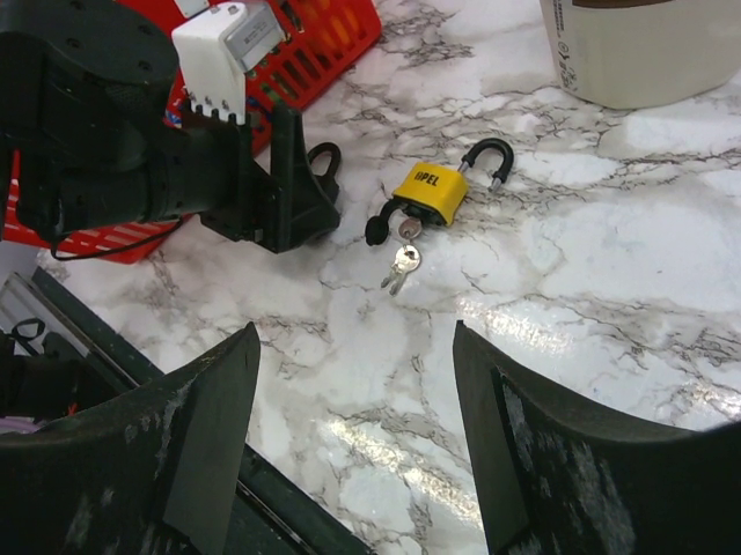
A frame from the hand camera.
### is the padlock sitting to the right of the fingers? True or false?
True

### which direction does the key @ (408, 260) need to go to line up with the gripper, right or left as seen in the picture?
left

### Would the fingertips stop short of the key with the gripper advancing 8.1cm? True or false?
True

